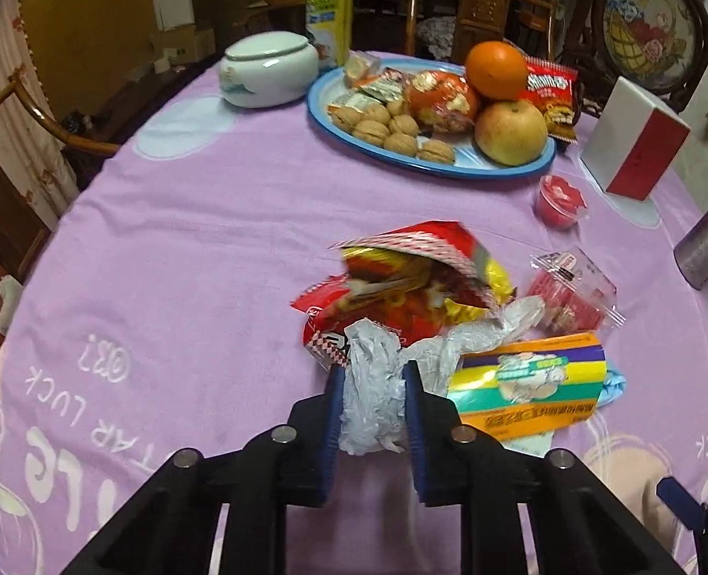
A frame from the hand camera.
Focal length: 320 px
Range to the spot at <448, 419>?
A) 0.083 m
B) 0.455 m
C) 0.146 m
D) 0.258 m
A) 0.083 m
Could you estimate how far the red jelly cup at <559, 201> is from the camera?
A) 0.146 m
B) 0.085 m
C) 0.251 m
C) 0.251 m
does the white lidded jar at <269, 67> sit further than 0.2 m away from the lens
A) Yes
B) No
A) Yes
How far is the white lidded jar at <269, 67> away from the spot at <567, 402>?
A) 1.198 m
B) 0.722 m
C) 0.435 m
C) 0.435 m
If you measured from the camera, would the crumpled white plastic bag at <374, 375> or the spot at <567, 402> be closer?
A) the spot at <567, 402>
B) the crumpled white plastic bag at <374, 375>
B) the crumpled white plastic bag at <374, 375>
